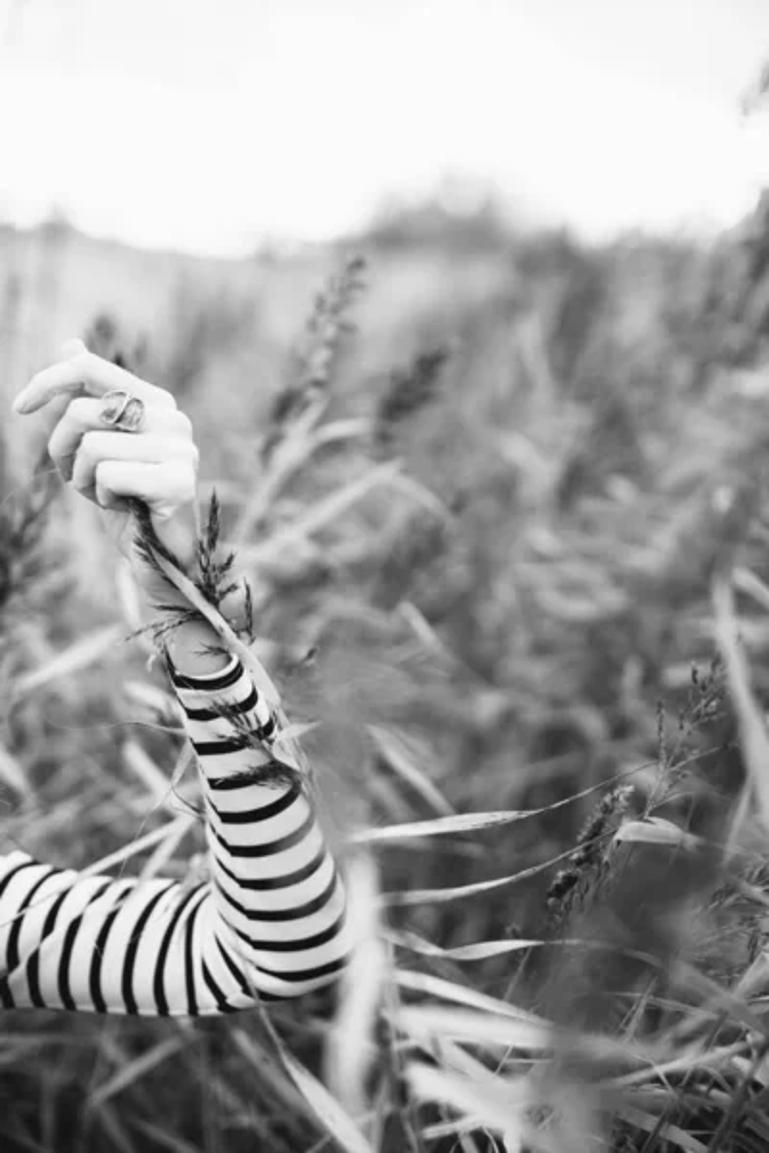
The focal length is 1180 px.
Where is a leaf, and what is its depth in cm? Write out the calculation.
Position in the image: (473, 821)
Edge pixels: (354, 840), (627, 775)
Size in pixels = sqrt((627 - 354)^2 + (840 - 775)^2) = 281 px
Physical size: about 25.0 cm
Distance = focal length * physical size / size in pixels = 1180 * 25.0 / 281 = 105.0 cm
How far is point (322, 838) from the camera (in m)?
1.018
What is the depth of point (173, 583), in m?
0.902
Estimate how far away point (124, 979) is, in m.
1.067
